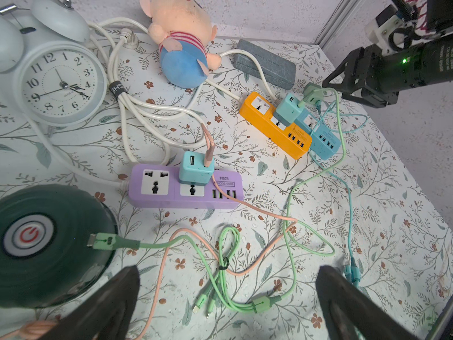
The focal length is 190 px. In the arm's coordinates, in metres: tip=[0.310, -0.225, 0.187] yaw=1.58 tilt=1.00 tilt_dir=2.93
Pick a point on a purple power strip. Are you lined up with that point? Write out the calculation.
Purple power strip: at (156, 189)
Spot straight below the gripper: (189, 277)
Offset right in the picture ~ -0.055 m
Offset up in the picture ~ 0.096 m
Picture right, in the arm's axes = (cos(yaw), sin(yaw)) = (cos(1.58), sin(1.58)) = (-0.009, 1.000)
Picture up, in the arm's axes = (-sin(yaw), cos(yaw)) = (-1.000, -0.009)
Move = offset right * picture right + offset up * picture up = -0.055 * (-0.009, 1.000) + 0.096 * (-1.000, -0.009) = (-0.096, -0.056) m
New position = tip + move = (0.310, -0.225) + (-0.096, -0.056) = (0.214, -0.281) m
Distance to move = sqrt((-0.096)**2 + (-0.056)**2) = 0.111 m
Lined up (within 0.02 m)? 0.111 >= 0.02, so no
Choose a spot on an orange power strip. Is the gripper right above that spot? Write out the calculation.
Orange power strip: at (288, 137)
Spot straight below the gripper: (189, 277)
Offset right in the picture ~ 0.166 m
Offset up in the picture ~ 0.224 m
Picture right, in the arm's axes = (cos(yaw), sin(yaw)) = (cos(1.58), sin(1.58)) = (-0.009, 1.000)
Picture up, in the arm's axes = (-sin(yaw), cos(yaw)) = (-1.000, -0.009)
Move = offset right * picture right + offset up * picture up = 0.166 * (-0.009, 1.000) + 0.224 * (-1.000, -0.009) = (-0.225, 0.164) m
New position = tip + move = (0.310, -0.225) + (-0.225, 0.164) = (0.085, -0.061) m
Distance to move = sqrt((-0.225)**2 + 0.164**2) = 0.278 m
Lined up (within 0.02 m)? 0.278 >= 0.02, so no
